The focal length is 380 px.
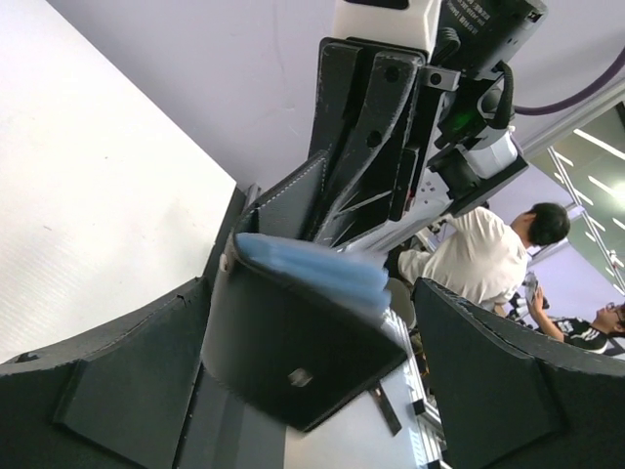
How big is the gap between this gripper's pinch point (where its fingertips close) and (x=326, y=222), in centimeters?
5.9

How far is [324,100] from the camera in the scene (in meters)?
0.21

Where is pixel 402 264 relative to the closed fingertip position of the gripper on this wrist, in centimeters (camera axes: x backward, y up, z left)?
(-190.3, -11.0, -47.7)

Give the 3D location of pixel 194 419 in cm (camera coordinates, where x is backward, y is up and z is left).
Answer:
(-36.9, -17.3, 11.6)

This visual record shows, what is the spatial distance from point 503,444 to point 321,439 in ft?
1.58

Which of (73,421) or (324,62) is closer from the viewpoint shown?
(73,421)

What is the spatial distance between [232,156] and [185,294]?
0.69 meters

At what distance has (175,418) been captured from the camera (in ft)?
0.36

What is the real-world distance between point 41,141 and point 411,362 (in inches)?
34.20

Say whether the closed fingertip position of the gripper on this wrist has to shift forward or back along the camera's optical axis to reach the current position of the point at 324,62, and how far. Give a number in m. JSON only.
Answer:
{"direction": "forward", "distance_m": 0.057}

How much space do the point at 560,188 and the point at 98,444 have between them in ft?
13.33

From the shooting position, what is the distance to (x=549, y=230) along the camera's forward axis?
6.065 ft

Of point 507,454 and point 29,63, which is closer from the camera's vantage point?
point 507,454

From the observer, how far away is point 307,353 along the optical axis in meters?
0.12

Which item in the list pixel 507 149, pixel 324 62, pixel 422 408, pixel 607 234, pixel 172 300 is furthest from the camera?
pixel 607 234

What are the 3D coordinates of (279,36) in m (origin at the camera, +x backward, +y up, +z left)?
(-0.660, 0.353, 0.059)

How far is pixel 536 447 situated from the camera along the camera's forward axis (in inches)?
2.67

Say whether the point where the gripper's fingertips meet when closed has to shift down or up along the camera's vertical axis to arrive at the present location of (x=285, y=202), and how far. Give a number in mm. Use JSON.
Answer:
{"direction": "up", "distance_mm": 34}

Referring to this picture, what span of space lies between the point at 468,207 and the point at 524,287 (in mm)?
2620

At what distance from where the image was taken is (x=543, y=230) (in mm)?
1859

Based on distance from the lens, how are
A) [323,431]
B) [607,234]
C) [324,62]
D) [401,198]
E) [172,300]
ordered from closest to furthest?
[172,300] → [324,62] → [401,198] → [323,431] → [607,234]

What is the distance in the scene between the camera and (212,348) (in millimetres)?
131

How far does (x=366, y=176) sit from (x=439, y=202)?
1.152 ft

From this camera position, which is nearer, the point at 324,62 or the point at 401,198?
the point at 324,62

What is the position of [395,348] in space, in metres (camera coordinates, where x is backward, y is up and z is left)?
(-0.108, -0.030, -0.023)

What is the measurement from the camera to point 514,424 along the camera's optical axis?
0.07 metres

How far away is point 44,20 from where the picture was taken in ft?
1.78
